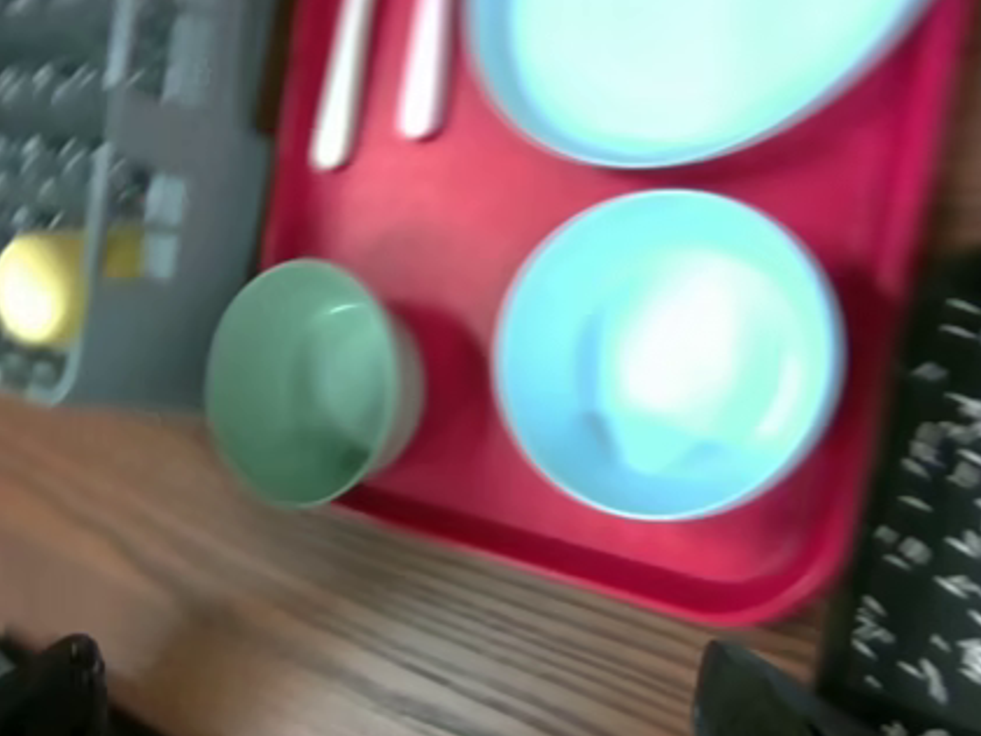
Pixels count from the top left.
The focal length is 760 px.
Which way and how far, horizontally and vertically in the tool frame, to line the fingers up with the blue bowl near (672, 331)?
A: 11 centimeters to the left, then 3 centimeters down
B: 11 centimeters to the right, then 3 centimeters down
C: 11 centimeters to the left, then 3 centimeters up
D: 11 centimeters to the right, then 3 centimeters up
B
